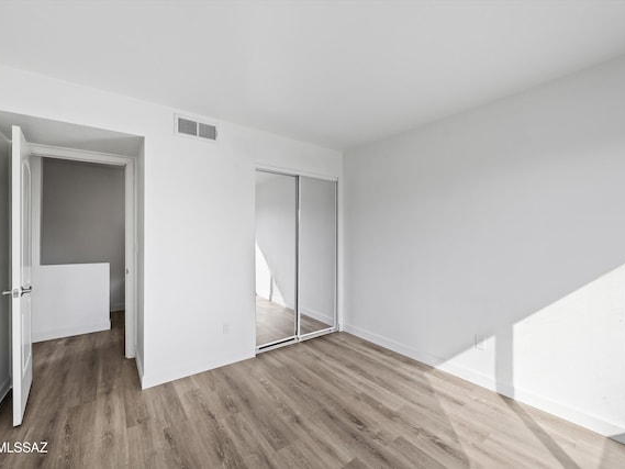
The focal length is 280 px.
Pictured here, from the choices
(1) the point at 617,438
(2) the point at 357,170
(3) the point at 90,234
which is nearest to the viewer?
(1) the point at 617,438

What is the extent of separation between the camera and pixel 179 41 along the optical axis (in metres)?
1.75

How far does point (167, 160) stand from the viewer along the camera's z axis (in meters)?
2.62

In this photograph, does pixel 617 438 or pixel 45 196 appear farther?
pixel 45 196

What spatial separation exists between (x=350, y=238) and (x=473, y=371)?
205 centimetres

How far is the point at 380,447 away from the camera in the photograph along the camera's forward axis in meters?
1.87

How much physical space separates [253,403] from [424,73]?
9.58ft

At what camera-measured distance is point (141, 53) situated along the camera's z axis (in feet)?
6.08

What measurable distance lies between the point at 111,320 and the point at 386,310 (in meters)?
4.31

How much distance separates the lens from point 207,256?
287 cm

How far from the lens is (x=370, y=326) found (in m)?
3.73

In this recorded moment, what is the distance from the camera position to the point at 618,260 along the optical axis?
199 cm

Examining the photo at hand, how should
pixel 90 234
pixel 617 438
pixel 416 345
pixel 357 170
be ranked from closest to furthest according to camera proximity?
pixel 617 438
pixel 416 345
pixel 357 170
pixel 90 234

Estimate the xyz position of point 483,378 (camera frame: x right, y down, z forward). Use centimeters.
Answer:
(155, 131, 263)

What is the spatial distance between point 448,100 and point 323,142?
1557mm

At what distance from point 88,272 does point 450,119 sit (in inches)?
194

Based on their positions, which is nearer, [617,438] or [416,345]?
[617,438]

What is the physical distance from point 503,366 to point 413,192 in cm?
185

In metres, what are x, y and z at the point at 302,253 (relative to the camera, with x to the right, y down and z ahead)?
(-0.14, 0.25, 3.71)

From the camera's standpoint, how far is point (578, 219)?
2155 mm

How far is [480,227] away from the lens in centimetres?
270

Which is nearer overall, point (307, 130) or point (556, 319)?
point (556, 319)

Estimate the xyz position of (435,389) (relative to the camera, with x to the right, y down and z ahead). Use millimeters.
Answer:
(1101, 1395, 2588)
